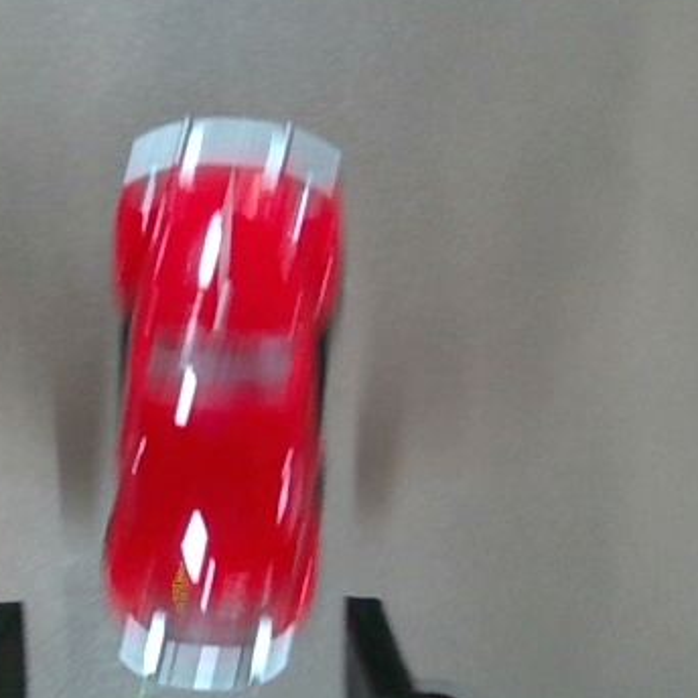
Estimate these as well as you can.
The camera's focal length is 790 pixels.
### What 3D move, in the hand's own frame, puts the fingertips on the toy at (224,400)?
8 millimeters right, 54 millimeters up and 25 millimeters back

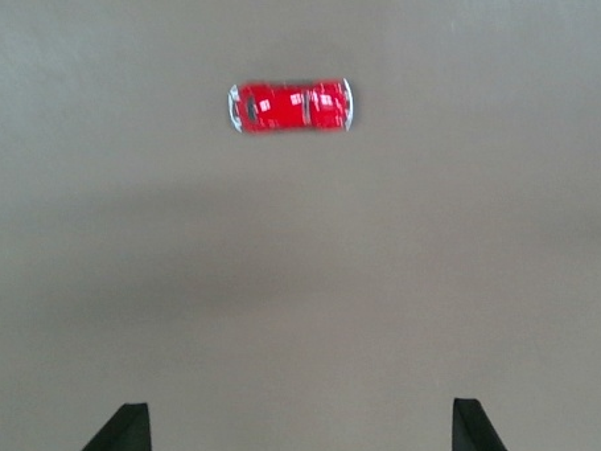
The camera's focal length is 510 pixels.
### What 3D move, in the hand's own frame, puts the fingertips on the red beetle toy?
34 millimeters left, 138 millimeters up and 338 millimeters forward

